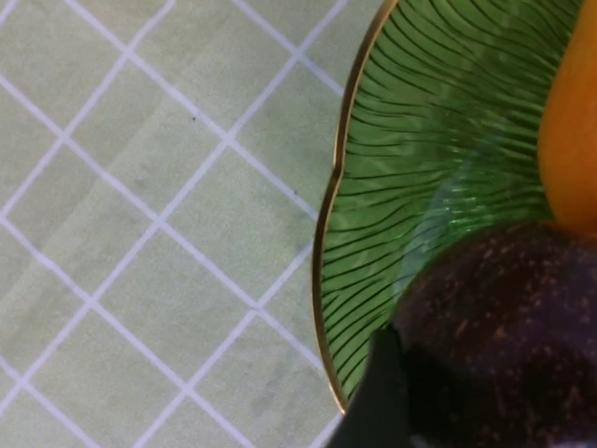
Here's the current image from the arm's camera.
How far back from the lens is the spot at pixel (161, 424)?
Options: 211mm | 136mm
211mm
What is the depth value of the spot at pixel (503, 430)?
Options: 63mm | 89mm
89mm
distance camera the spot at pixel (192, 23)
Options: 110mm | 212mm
212mm
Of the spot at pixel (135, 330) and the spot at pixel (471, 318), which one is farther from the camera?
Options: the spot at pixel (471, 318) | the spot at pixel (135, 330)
the spot at pixel (135, 330)
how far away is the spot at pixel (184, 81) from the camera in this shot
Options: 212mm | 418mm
212mm
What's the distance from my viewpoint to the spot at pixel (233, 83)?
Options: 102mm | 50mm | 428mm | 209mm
209mm
